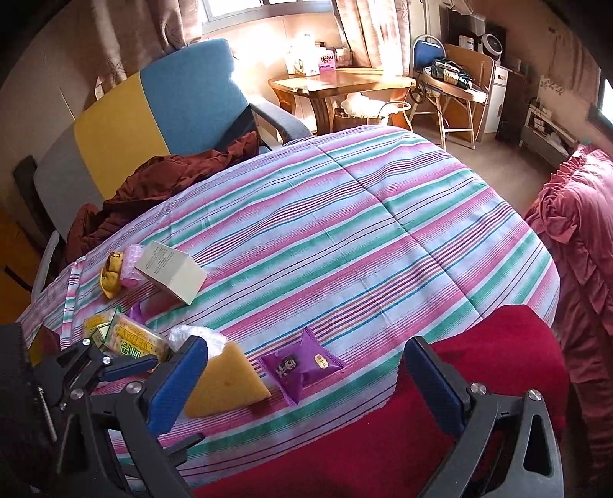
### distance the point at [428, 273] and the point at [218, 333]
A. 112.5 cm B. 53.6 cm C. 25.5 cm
C. 25.5 cm

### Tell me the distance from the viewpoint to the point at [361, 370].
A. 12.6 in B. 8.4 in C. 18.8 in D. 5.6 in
B. 8.4 in

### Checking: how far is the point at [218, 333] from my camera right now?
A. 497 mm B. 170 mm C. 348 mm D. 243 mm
D. 243 mm

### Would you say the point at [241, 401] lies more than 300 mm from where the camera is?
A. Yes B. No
B. No

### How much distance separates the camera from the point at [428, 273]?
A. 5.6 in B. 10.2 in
B. 10.2 in

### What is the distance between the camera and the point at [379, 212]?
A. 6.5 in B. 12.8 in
B. 12.8 in

